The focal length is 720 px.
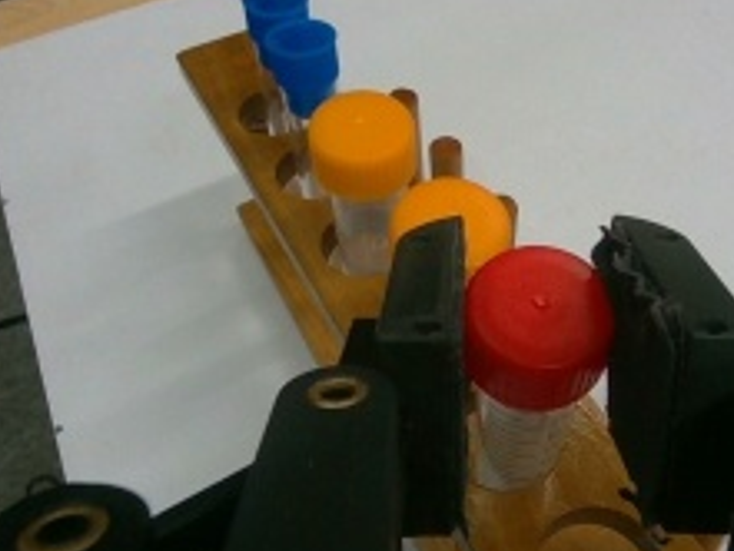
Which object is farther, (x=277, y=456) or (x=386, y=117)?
(x=386, y=117)

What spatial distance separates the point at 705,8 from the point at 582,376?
1.143 feet

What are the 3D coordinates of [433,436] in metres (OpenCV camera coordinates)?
(0.007, 0.017, 0.077)

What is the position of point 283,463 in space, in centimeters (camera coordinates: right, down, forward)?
(-0.7, 1.6, 6.4)

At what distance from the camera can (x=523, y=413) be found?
0.093 m

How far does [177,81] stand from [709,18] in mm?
275

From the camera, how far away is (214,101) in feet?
0.726

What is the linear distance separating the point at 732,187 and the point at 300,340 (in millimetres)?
185

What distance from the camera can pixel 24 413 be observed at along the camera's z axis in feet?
3.370

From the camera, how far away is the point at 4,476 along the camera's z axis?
3.197 feet

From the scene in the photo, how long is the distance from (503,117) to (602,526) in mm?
234

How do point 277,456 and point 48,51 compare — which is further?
point 48,51

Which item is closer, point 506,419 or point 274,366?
point 506,419

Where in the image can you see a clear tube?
(536,340)

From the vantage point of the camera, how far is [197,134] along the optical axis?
34.7 cm

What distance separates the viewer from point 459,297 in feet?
0.280

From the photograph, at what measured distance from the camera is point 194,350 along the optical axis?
0.896 feet

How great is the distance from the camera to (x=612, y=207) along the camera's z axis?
11.17 inches
